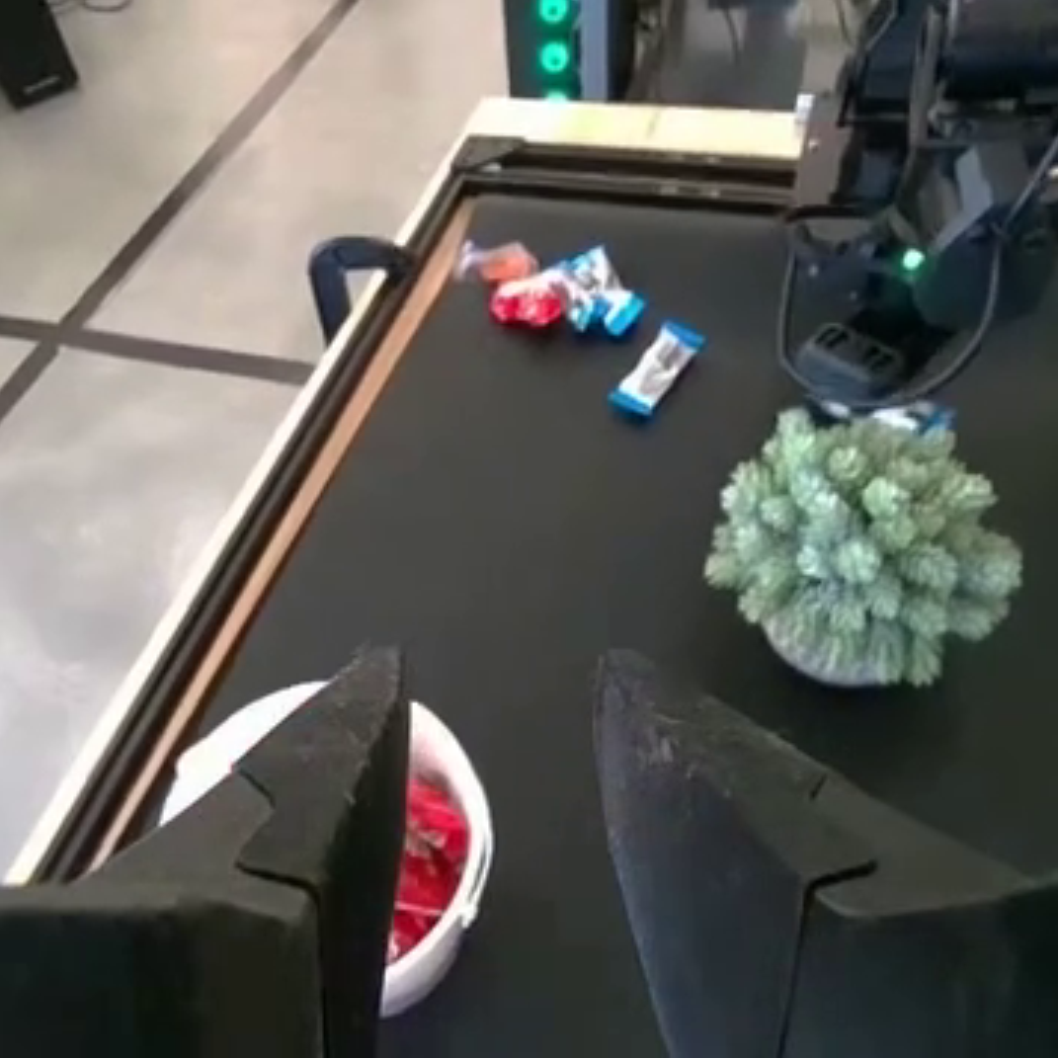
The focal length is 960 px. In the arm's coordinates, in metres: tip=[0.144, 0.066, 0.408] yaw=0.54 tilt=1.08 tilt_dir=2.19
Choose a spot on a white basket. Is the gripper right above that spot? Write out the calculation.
White basket: pixel (440, 763)
Going straight down, the gripper lands: below the picture
Offset right in the picture ≈ -0.052 m
Offset up in the picture ≈ 0.161 m
Picture right, in the arm's axes = (cos(yaw), sin(yaw)) = (cos(0.54), sin(0.54)) = (0.858, 0.514)
Picture up, in the arm's axes = (-sin(yaw), cos(yaw)) = (-0.514, 0.858)
Move = offset right × picture right + offset up × picture up = -0.052 × (0.858, 0.514) + 0.161 × (-0.514, 0.858) = (-0.127, 0.111) m
New position = tip + move = (0.144, 0.066) + (-0.127, 0.111) = (0.017, 0.177) m
Length of the move = √((-0.127)² + 0.111²) = 0.169 m
Lined up (within 0.02 m)? 0.169 ≥ 0.02, so no
